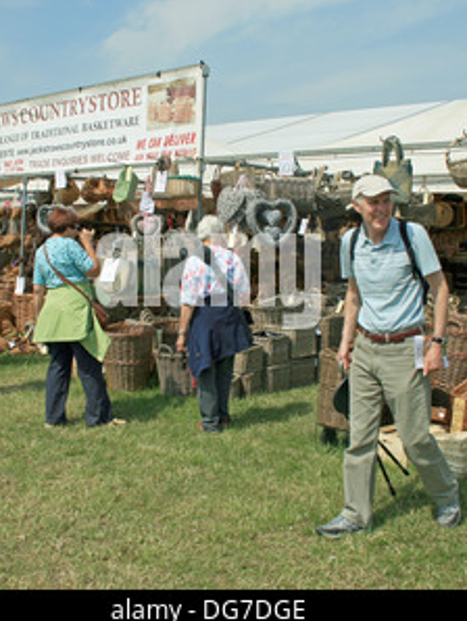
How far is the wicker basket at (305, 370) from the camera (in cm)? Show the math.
Endpoints: (303, 358), (303, 386)
Actual size ≈ 29.9 cm
Apparent size = 386 - 358 = 28 px
Focal length ≈ 710 px
Distance = focal length × actual size / apparent size = 710 × 29.9 / 28 = 758.2 cm
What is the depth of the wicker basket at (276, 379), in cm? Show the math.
Endpoints: (278, 364), (278, 391)
Actual size ≈ 27.2 cm
Apparent size = 391 - 364 = 27 px
Distance = focal length × actual size / apparent size = 710 × 27.2 / 27 = 715.3 cm
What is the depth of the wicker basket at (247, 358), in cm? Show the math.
Endpoints: (254, 344), (254, 372)
Actual size ≈ 27.3 cm
Apparent size = 372 - 344 = 28 px
Distance = focal length × actual size / apparent size = 710 × 27.3 / 28 = 692.2 cm
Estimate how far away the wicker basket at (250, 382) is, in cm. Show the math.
Endpoints: (232, 384), (265, 384)
Actual size ≈ 32.1 cm
Apparent size = 265 - 232 = 33 px
Distance = focal length × actual size / apparent size = 710 × 32.1 / 33 = 690.6 cm
